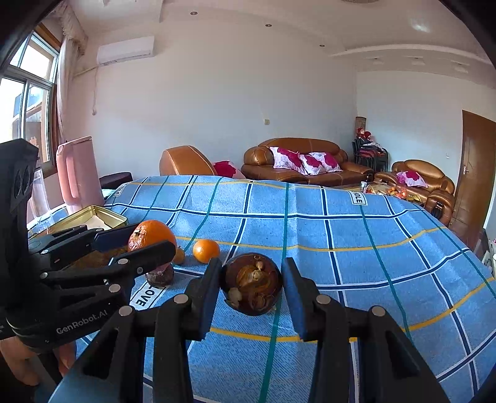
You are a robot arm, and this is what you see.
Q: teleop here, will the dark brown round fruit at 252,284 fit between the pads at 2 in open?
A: yes
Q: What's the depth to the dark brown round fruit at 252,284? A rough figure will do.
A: 4 in
